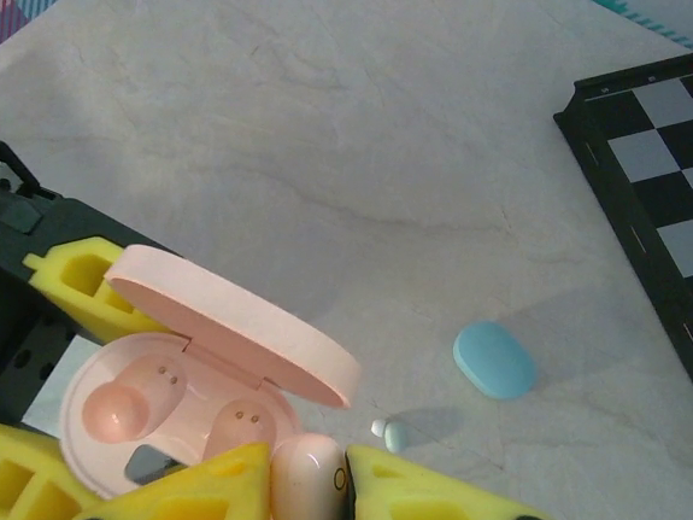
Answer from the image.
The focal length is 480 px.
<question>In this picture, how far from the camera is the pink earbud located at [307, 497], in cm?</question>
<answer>8cm</answer>
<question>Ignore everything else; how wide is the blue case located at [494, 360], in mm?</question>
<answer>60mm</answer>
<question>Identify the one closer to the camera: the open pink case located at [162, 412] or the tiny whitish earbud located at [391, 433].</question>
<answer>The open pink case</answer>
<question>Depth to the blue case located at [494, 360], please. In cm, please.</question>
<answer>33cm</answer>
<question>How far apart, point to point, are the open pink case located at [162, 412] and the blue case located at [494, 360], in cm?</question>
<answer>28cm</answer>
